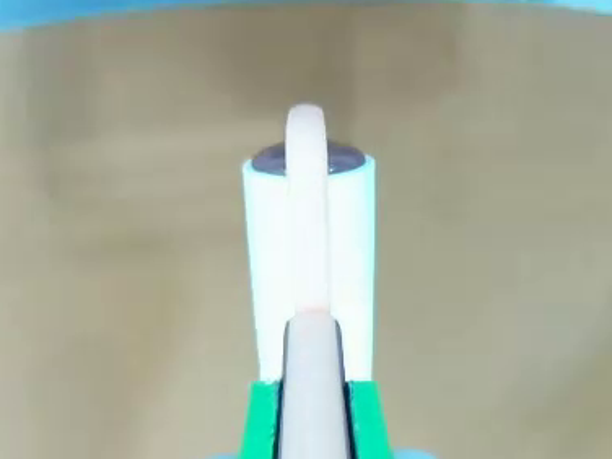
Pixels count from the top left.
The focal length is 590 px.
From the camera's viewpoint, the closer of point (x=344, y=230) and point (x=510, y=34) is point (x=344, y=230).
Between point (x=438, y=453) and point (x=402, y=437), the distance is 3.7 cm.
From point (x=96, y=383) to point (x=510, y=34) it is 40.5 cm.
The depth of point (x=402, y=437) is 44.9 cm.
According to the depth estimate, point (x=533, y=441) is 46.3 cm from the camera.
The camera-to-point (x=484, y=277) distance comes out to 43.4 cm.
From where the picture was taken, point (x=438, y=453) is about 45.5 cm away.
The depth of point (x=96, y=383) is 41.8 cm.
